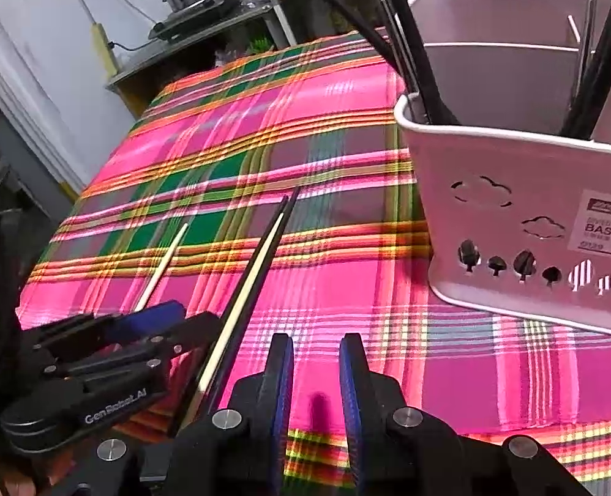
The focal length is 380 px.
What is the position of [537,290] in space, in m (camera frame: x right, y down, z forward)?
(0.111, 0.020, 0.155)

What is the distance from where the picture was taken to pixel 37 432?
0.11 meters

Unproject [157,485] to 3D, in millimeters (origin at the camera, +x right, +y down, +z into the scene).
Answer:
(-32, 50, 64)

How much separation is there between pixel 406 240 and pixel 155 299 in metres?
0.19

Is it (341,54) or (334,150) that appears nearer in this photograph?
(334,150)

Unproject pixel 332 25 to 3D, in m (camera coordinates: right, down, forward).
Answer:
(0.105, -0.888, 1.316)

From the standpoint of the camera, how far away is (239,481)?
6.4 cm

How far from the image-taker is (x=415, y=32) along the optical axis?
0.12 metres

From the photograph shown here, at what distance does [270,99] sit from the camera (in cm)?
42.9

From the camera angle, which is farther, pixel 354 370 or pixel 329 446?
pixel 329 446

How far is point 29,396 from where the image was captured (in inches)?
4.82

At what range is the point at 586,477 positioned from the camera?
0.10 metres

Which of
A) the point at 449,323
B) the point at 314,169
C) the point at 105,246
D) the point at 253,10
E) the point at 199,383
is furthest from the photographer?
the point at 253,10

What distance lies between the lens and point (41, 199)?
1772mm

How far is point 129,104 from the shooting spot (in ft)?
4.45

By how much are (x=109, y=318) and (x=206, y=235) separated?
0.11 metres

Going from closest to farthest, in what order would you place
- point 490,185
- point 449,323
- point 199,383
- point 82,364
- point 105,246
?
point 490,185 → point 82,364 → point 449,323 → point 199,383 → point 105,246

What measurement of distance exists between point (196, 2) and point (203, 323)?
1.33 meters

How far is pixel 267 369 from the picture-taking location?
0.10 meters

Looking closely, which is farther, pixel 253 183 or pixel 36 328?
pixel 253 183

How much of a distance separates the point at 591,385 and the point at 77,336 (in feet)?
0.92

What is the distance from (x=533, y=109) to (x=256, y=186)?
23.7 centimetres

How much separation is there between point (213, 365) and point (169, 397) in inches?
1.47
